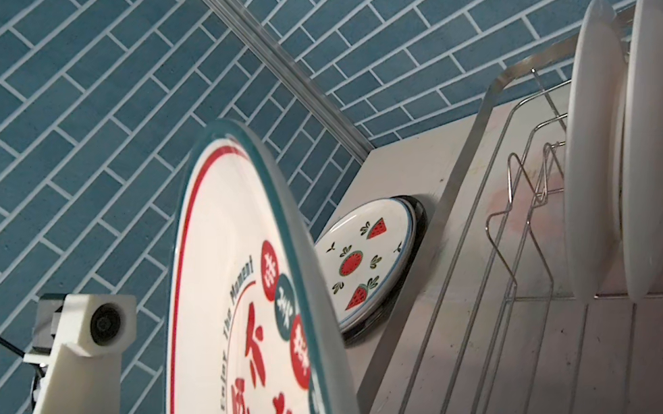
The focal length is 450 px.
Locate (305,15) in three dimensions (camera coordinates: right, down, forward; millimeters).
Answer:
(-40, -299, 765)

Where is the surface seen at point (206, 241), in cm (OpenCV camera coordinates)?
(-5.0, 1.4, 19.0)

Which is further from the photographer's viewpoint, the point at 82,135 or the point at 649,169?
the point at 82,135

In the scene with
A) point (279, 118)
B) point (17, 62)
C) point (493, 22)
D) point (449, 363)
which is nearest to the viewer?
point (449, 363)

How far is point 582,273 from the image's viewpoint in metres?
0.24

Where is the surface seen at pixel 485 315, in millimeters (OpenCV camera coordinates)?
(144, 94, 415)

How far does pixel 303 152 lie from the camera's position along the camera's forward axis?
90.2cm

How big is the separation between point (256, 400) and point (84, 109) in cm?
69.2

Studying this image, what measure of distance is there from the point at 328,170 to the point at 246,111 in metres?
0.20

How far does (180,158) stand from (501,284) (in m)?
0.56

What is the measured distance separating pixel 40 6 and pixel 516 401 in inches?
31.15

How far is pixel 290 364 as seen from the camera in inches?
4.89

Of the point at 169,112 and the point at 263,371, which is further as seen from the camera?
the point at 169,112

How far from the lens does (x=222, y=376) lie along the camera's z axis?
183 millimetres

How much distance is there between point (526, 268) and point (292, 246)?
38.0 centimetres

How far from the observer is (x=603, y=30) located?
0.23 m

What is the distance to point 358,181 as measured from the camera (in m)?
0.86

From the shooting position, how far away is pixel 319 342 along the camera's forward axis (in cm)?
7.8

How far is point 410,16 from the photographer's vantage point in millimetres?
648

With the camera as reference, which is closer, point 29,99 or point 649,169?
point 649,169

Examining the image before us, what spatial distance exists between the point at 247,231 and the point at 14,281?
2.107 ft

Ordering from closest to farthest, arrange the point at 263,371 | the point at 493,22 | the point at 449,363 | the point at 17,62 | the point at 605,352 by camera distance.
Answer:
the point at 263,371
the point at 605,352
the point at 449,363
the point at 493,22
the point at 17,62

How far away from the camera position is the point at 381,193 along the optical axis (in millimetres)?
753
